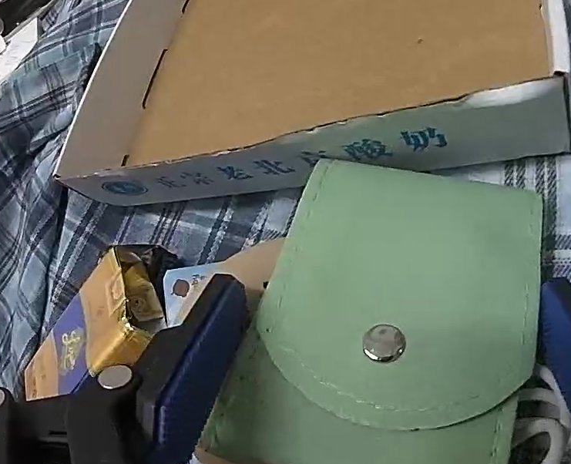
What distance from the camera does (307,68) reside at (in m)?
0.208

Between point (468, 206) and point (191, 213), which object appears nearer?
point (468, 206)

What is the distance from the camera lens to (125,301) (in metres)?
0.162

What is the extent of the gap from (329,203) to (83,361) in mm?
110

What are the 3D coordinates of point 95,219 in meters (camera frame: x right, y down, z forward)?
(-0.113, -0.004, 0.266)

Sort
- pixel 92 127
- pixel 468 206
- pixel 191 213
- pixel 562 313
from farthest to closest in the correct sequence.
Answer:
pixel 92 127 → pixel 191 213 → pixel 468 206 → pixel 562 313

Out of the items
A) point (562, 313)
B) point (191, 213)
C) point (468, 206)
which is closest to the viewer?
point (562, 313)

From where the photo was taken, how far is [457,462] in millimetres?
91

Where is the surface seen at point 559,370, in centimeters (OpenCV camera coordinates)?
(5.7, 3.3, 8.8)

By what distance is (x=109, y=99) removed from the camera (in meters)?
0.263

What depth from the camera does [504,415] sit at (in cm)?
9.4

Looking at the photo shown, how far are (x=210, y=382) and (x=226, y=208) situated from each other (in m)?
0.123

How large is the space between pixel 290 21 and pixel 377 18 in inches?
2.18

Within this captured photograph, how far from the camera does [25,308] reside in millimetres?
289

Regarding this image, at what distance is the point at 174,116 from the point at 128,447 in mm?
216

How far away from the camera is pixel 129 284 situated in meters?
0.173

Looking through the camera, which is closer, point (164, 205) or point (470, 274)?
point (470, 274)

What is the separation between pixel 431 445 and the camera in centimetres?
9.5

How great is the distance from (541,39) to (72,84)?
0.328m

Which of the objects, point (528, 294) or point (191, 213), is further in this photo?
point (191, 213)

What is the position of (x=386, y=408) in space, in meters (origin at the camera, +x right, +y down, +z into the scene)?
(0.021, 0.040, 0.099)

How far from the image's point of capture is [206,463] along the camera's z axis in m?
0.114

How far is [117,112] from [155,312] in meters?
0.147
